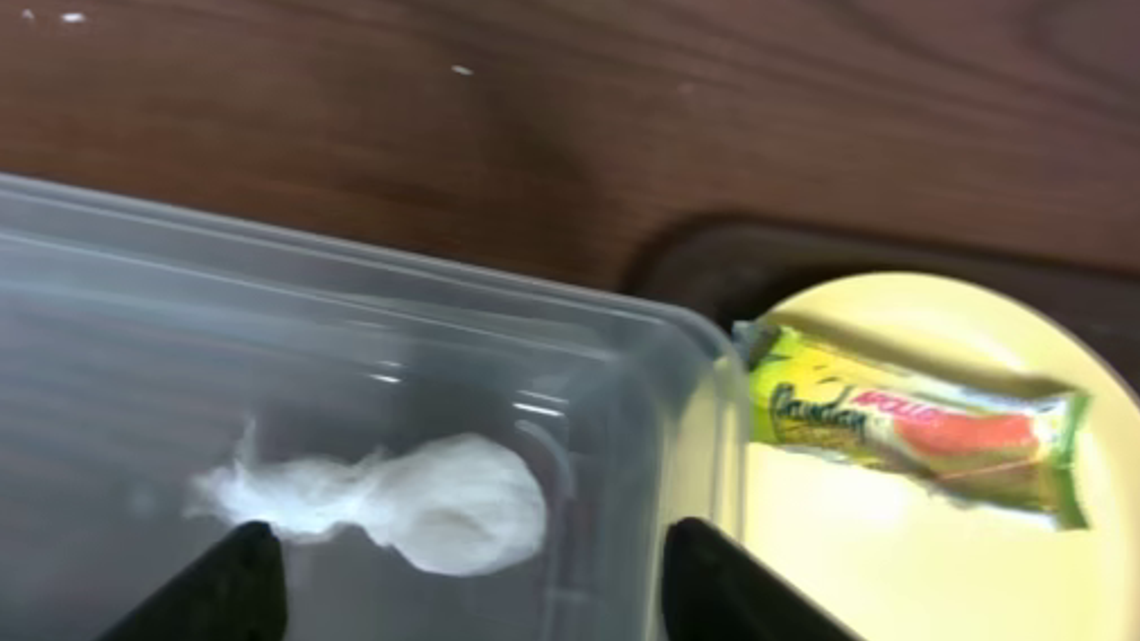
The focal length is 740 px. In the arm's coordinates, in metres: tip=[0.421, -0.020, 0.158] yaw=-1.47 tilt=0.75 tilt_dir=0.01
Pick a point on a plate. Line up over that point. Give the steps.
Plate: pixel (1026, 612)
Where the gripper would land: (422, 536)
Offset right in the image ≈ 0.214 m
Offset up in the image ≈ -0.025 m
Image right, in the arm's axes = (cos(yaw), sin(yaw)) = (cos(-1.47), sin(-1.47)) = (0.101, -0.995)
Image up, in the arm's axes = (-sin(yaw), cos(yaw)) = (0.995, 0.101)
Move = offset right · image right + offset up · image up = 0.214 · (0.101, -0.995) + (-0.025) · (0.995, 0.101) = (-0.003, -0.215) m
New position = tip + move = (0.421, -0.020) + (-0.003, -0.215) = (0.418, -0.235) m
Length of the move = √((-0.003)² + (-0.215)²) = 0.215 m
Already lined up (within 0.02 m)? 0.215 ≥ 0.02, so no
